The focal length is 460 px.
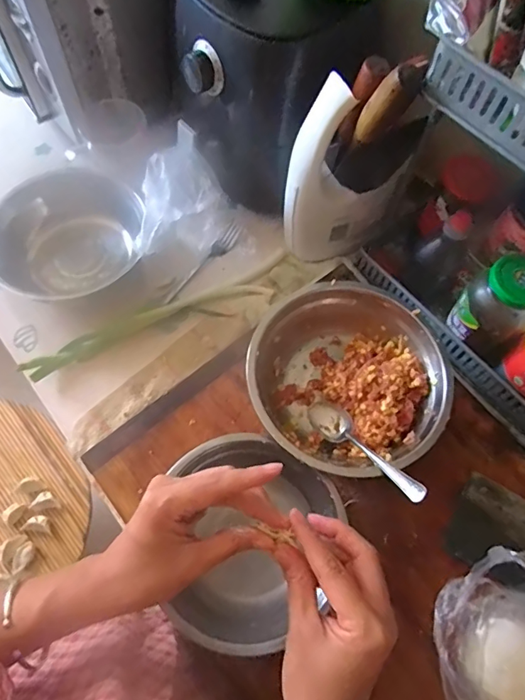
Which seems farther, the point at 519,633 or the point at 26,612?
the point at 519,633

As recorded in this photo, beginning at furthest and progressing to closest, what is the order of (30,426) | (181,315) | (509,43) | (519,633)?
(30,426), (181,315), (519,633), (509,43)

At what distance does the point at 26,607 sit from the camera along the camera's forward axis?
29.6 centimetres

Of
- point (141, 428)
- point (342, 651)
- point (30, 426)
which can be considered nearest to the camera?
point (342, 651)

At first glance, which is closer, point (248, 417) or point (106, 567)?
point (106, 567)

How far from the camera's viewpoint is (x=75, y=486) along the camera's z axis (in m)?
0.988

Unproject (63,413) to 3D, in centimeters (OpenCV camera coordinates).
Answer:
(-23.9, 7.7, 55.7)

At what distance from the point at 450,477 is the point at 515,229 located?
27.8cm

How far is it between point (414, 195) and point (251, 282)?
237 mm

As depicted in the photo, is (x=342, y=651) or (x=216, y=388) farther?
(x=216, y=388)

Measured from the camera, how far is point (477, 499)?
0.489 meters

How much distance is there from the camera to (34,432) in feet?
3.252

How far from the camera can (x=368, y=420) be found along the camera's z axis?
0.484 meters

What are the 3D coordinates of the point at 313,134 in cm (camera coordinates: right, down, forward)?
(5.3, -22.5, 48.4)

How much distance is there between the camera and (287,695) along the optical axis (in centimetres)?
27.7

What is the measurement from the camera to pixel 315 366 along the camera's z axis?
1.780ft

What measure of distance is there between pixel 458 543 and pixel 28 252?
2.015 feet

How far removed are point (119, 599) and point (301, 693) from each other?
4.89 inches

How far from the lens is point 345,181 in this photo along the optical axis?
53.6 centimetres

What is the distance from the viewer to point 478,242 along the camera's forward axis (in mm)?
560

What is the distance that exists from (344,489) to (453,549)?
0.399 ft

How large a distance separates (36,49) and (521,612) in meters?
0.819

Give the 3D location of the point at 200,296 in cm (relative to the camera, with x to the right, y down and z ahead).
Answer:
(-8.3, -7.1, 61.8)
